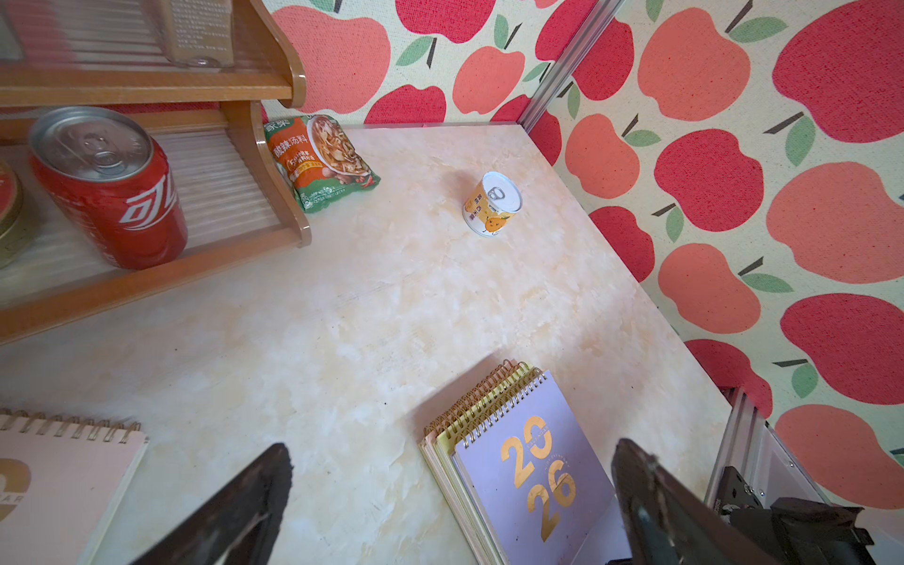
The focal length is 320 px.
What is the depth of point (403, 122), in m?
0.591
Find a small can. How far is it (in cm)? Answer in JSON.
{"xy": [491, 206], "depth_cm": 46.6}
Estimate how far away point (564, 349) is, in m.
0.470
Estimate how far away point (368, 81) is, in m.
0.486
